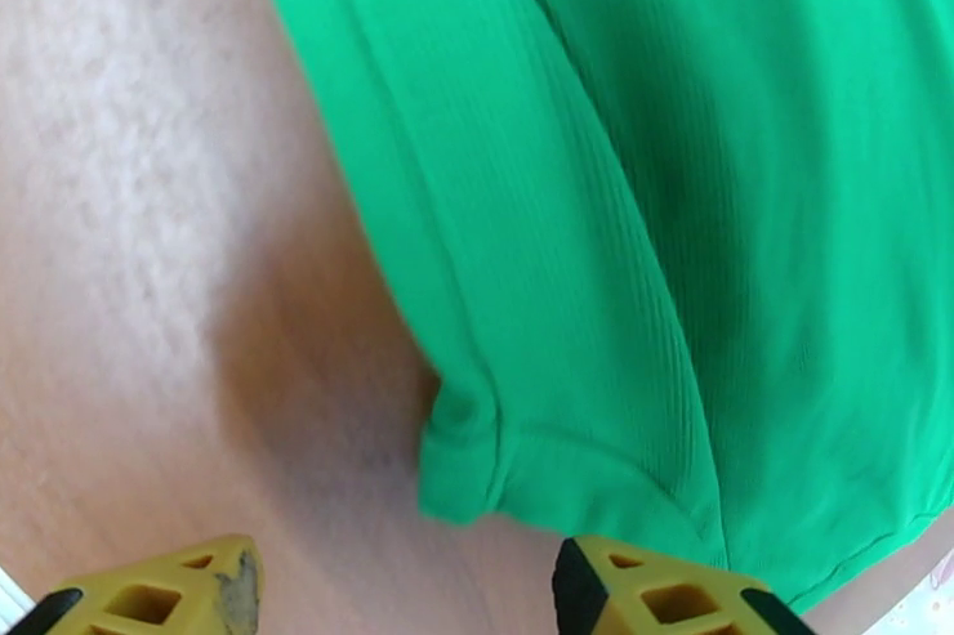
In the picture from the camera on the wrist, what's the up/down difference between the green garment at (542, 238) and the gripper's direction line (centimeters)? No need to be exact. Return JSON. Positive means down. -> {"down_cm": -5}
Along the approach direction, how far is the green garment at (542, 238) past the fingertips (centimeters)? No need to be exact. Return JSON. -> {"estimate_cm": 3}
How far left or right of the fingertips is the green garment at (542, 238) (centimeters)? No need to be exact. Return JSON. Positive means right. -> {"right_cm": 2}
